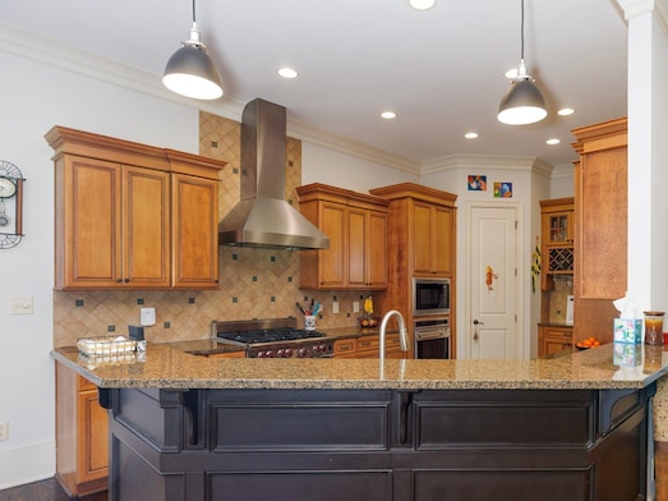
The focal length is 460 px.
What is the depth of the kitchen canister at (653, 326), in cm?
238.1
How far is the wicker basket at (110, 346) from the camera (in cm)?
212.9
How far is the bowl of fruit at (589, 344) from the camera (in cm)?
313.5
